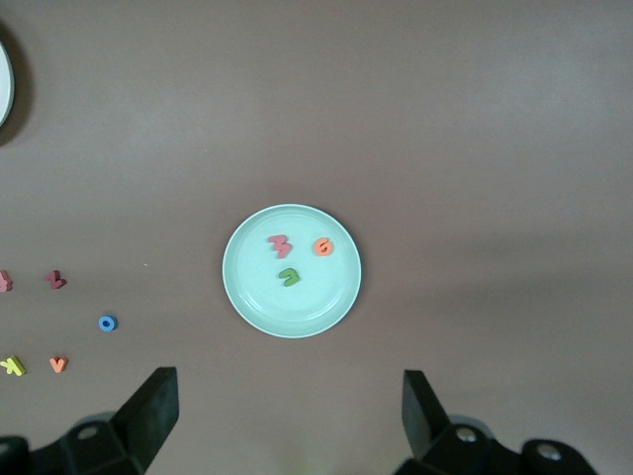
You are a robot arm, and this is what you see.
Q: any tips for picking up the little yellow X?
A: Close the fingertips gently on opposite sides, staying low to the surface since it's small and thin.
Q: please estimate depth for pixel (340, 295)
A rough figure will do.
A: 565mm
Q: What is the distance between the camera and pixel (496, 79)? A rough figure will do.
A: 510mm
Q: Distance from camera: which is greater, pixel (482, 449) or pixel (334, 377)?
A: pixel (334, 377)
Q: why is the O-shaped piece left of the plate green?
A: It isn't green, it's blue.
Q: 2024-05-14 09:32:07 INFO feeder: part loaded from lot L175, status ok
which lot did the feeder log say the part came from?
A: The log says the part came from lot L175.
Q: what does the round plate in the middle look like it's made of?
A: It looks like smooth molded plastic.
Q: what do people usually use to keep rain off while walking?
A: an umbrella
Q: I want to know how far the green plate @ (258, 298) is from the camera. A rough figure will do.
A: 576mm
